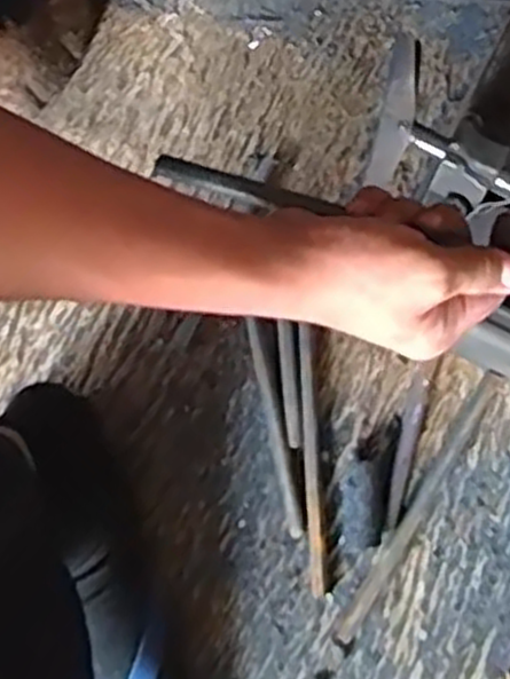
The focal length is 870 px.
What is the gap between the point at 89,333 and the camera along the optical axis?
0.635 metres

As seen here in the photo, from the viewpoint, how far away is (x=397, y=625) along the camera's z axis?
1.966ft

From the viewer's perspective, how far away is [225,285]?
34.9cm

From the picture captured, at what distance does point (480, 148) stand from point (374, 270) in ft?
0.613

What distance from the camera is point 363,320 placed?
0.374 meters

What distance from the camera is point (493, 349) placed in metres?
0.558

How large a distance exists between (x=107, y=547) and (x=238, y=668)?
13.8 cm

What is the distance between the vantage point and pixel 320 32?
2.115 ft

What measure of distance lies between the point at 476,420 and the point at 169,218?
1.138ft

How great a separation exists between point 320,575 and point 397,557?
5.3 cm

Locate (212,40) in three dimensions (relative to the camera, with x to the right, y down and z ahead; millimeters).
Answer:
(-34, -231, 651)

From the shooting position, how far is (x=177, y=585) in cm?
61.3

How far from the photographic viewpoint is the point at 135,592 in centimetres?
55.3

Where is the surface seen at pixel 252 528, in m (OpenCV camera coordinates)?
(0.000, 0.123, 0.611)

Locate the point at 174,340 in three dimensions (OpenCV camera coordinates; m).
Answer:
(-0.055, -0.001, 0.626)

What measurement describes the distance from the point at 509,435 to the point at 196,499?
8.60 inches

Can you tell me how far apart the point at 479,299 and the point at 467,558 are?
264 millimetres

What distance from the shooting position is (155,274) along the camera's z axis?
336mm
